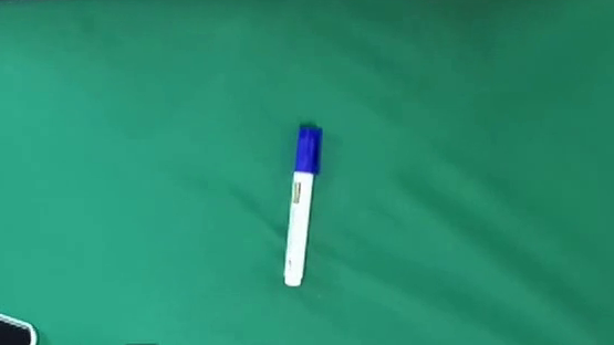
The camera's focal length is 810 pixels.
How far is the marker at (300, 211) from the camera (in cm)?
67.8
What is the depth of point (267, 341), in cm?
71.2
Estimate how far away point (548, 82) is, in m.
0.647
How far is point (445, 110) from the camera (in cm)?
65.8
